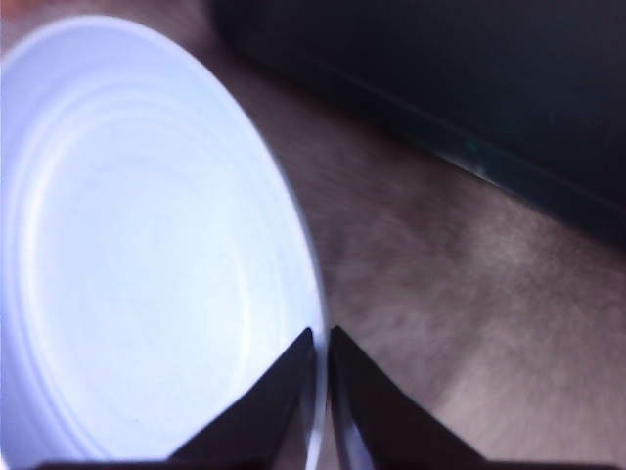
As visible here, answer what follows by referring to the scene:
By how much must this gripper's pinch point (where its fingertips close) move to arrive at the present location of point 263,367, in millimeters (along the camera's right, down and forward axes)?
(-19, 13, 17)

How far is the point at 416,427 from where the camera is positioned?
72 millimetres

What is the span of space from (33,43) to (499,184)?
0.161 meters

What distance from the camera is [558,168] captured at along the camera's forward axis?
0.437ft

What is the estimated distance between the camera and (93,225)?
0.568 feet

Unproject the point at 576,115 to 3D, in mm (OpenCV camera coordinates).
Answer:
(75, -35, 130)

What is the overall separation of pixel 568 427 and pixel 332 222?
10.3 centimetres

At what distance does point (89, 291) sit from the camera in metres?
0.178

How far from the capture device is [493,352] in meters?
0.147

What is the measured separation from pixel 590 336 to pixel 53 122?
200 millimetres

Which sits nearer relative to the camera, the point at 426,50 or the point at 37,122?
the point at 426,50

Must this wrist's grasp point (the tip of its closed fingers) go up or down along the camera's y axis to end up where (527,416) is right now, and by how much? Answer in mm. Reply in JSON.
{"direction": "down", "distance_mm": 30}

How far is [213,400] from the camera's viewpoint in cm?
15.1

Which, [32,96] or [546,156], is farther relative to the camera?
[32,96]

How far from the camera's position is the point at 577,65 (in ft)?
0.423

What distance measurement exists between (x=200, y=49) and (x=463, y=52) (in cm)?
11.5

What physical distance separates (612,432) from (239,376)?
11.7 cm

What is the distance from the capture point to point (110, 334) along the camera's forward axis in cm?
17.5

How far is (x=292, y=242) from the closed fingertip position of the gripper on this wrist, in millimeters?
31

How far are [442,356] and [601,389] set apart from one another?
0.155 ft

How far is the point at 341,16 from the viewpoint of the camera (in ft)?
0.529

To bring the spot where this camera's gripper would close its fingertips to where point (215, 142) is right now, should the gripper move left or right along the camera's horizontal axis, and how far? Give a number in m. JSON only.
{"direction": "left", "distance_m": 0.035}

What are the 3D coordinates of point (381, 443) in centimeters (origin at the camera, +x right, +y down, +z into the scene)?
(0.9, 3.2, 6.8)

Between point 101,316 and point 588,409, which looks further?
point 101,316

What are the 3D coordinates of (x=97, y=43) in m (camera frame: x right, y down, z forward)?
(-0.073, -0.062, 0.145)
